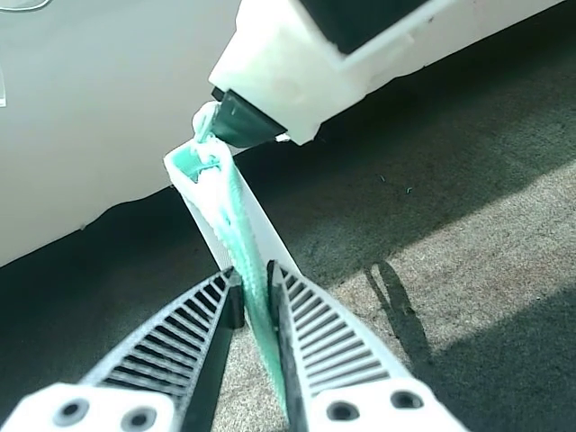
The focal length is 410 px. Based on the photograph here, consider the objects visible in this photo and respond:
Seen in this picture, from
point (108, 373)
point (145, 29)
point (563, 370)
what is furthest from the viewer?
point (145, 29)

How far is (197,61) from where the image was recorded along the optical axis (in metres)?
0.47

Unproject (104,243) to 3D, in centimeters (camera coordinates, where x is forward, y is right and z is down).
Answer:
(52.0, -23.4, 3.6)

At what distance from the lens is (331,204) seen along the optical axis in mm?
454

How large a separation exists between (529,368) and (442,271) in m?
0.10

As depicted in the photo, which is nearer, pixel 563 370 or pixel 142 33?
pixel 563 370

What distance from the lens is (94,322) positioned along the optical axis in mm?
423

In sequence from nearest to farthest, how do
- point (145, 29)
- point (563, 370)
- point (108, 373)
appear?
1. point (108, 373)
2. point (563, 370)
3. point (145, 29)

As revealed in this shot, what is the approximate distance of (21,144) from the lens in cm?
43.6

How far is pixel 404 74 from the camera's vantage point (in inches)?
23.24

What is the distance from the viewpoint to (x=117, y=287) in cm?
45.3

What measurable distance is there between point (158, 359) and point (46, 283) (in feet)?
1.59

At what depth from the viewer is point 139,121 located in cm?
47.7

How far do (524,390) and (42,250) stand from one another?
1.856ft

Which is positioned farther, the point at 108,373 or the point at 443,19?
the point at 443,19

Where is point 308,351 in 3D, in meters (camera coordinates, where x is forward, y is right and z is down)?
(0.094, 0.005, 0.032)

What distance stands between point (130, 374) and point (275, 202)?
0.40m

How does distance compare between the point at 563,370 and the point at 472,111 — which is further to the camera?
the point at 472,111

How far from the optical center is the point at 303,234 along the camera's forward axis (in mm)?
432

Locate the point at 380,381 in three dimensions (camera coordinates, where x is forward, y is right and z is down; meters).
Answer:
(0.085, 0.019, 0.034)

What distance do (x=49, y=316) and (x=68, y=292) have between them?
0.108 ft

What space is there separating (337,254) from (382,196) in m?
0.09

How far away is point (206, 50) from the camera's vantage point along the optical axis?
464 millimetres
